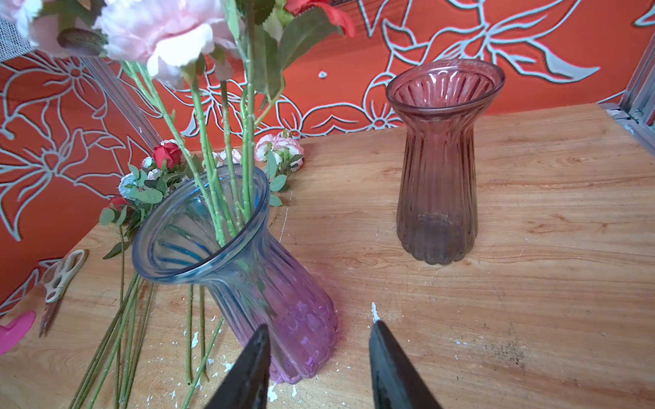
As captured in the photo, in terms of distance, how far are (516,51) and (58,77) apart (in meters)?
1.06

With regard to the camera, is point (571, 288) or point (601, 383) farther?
point (571, 288)

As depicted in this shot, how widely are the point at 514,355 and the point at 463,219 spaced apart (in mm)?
133

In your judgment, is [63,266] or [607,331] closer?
[607,331]

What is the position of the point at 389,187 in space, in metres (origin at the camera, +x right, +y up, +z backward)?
(0.114, 0.030, -0.465)

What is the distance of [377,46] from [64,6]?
1.700 feet

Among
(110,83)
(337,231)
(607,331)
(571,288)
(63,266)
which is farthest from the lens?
(110,83)

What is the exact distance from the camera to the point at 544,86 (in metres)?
0.50

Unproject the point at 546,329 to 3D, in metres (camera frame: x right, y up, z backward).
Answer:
(0.226, -0.120, -0.270)

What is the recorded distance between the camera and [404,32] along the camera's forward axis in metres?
0.50

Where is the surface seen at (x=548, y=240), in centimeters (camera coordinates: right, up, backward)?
(28.3, -4.2, -32.9)

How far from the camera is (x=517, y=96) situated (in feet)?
1.73

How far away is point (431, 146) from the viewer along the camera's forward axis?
0.24 meters

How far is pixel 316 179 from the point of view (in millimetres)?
539

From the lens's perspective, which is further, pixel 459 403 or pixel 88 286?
pixel 88 286

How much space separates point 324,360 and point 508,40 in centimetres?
59.6

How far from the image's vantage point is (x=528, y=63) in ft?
1.59

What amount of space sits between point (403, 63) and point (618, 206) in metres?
0.41

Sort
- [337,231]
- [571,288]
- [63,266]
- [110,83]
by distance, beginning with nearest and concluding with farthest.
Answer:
[571,288] → [337,231] → [63,266] → [110,83]

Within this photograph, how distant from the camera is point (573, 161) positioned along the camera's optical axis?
400mm

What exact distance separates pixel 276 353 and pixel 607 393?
29.3 centimetres

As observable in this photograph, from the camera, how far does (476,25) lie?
0.46 meters

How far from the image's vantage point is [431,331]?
11.62 inches
